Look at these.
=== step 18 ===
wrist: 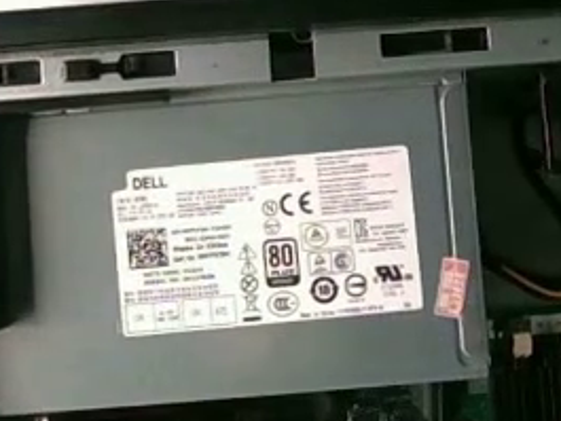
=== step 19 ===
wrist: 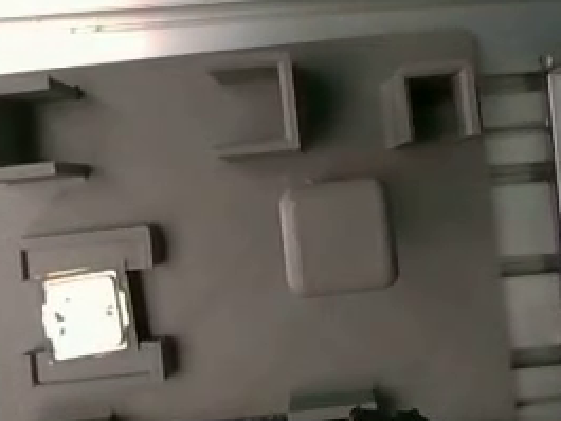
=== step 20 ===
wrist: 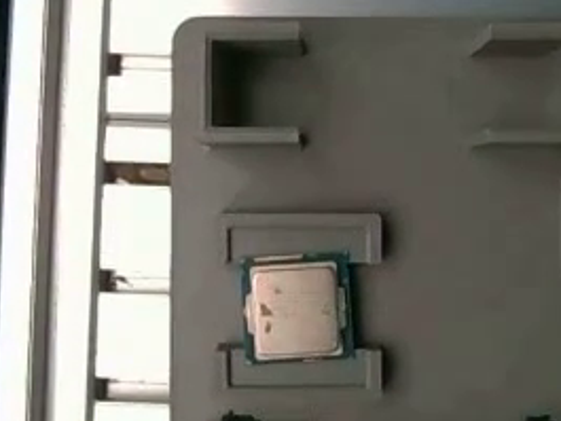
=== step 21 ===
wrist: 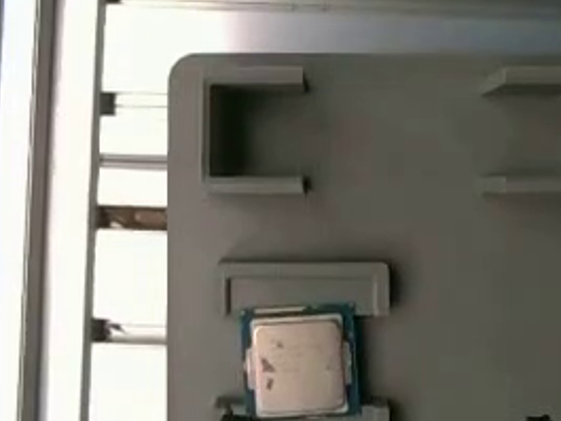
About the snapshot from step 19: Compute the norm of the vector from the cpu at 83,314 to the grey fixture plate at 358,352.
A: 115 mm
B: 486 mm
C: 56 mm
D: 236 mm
A
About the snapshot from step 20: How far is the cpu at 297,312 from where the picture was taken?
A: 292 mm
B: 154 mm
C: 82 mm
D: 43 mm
A
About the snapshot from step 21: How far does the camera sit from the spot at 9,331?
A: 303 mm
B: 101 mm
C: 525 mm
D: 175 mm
A
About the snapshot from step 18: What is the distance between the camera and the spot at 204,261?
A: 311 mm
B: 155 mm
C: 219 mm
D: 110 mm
C
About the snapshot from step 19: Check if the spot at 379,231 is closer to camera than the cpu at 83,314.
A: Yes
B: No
A
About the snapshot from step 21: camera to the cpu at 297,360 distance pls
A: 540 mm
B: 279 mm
B
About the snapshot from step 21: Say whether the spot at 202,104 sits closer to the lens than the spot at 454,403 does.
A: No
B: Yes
B
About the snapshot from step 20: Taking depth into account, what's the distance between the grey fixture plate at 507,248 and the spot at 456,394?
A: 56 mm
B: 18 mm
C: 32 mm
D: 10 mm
A
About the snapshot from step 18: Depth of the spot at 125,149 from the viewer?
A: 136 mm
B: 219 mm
B
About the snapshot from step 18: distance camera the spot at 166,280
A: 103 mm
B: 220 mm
B
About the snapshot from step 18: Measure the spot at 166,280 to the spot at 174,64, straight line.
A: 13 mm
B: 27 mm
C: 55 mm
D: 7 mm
C
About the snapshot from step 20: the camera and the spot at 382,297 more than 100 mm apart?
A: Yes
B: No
A
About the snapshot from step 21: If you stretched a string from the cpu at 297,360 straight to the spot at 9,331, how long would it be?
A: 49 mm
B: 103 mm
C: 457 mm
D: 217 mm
B
